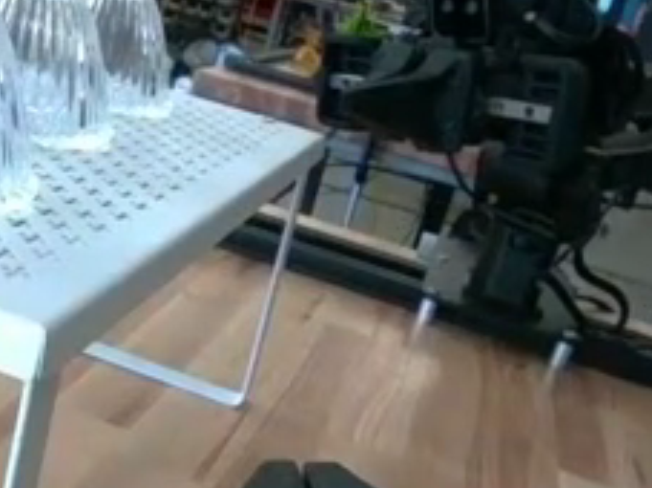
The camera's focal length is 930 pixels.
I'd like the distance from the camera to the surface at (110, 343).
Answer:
0.555 meters
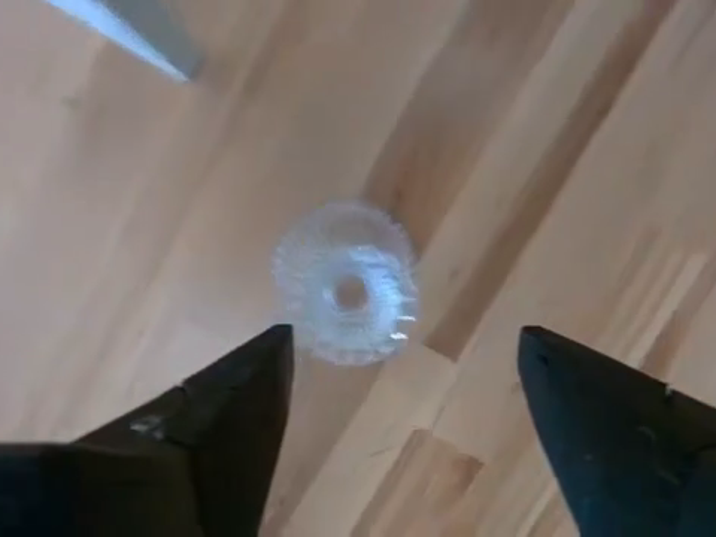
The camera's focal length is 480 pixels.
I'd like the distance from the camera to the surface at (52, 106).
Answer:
0.231 meters
